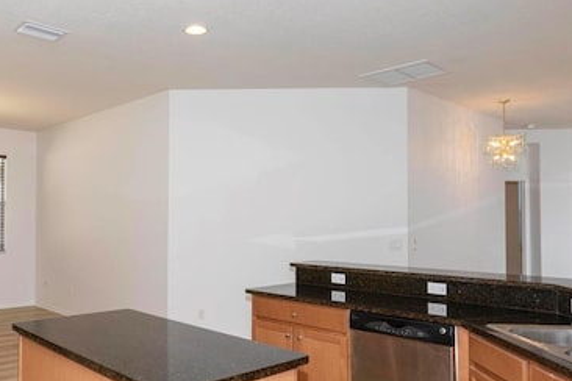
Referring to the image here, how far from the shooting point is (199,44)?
13.3 ft

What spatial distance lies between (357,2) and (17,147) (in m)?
6.44

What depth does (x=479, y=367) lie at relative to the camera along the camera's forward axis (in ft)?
8.76

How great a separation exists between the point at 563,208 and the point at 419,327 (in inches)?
257

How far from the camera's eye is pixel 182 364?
1.74 metres

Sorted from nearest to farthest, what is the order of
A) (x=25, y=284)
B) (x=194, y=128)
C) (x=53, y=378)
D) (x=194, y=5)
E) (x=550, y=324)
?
(x=53, y=378)
(x=550, y=324)
(x=194, y=5)
(x=194, y=128)
(x=25, y=284)

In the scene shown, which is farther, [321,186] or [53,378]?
[321,186]

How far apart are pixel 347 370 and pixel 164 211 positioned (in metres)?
2.84

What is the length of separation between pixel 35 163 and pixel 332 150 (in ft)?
16.7

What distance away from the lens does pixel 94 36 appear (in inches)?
150

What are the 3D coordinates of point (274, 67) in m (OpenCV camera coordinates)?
(-0.12, -1.09, 4.73)

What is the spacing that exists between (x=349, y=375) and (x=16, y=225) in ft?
21.3

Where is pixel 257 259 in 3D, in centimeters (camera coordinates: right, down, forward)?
(-31, 73, 544)

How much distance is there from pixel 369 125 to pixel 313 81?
78 centimetres

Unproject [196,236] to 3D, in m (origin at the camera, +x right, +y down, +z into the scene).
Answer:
(-0.95, 0.48, 5.36)

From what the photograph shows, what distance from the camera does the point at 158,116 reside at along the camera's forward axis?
5564 millimetres

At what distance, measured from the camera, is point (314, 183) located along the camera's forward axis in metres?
5.52

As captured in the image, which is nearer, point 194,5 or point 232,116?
point 194,5

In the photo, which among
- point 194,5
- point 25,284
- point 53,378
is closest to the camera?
point 53,378

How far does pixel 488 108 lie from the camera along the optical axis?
6781 mm

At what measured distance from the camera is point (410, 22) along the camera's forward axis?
146 inches

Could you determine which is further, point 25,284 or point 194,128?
point 25,284

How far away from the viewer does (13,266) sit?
770 centimetres
